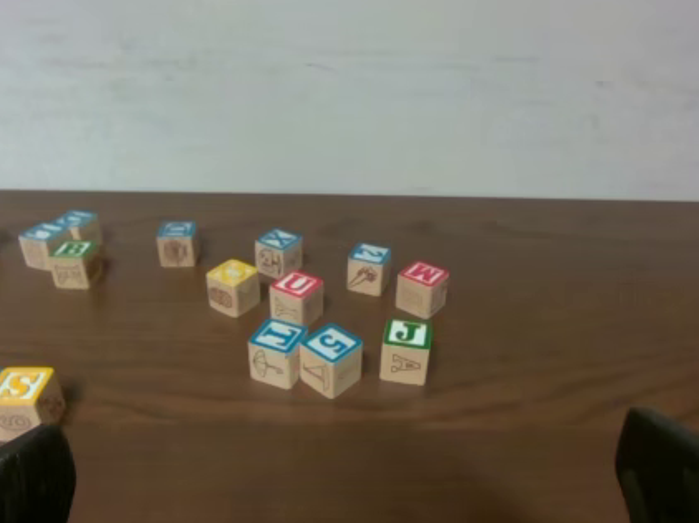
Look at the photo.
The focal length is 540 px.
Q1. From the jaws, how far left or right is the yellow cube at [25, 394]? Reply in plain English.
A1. The off-center distance of the yellow cube at [25, 394] from the gripper centerline is 0.172 metres to the left.

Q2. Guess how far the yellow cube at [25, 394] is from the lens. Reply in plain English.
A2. The image puts the yellow cube at [25, 394] at a depth of 0.298 metres.

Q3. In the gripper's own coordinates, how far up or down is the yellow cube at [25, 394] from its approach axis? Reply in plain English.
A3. The TCP, moving up or down in gripper coordinates to center on the yellow cube at [25, 394], needs to go 0.116 metres down.

